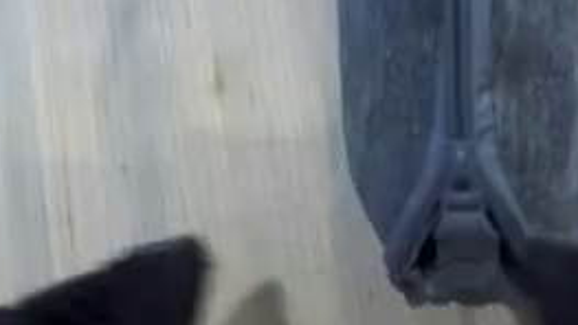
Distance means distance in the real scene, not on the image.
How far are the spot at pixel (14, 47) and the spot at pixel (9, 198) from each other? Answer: Best guess: 2.3 in.
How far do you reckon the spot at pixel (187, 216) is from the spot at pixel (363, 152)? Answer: About 3.3 in apart.
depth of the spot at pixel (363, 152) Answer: I'd estimate 9.7 in.
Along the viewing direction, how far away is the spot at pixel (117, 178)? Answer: Somewhere near 12.0 in.
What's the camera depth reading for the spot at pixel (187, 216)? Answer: Roughly 11.8 in from the viewpoint.
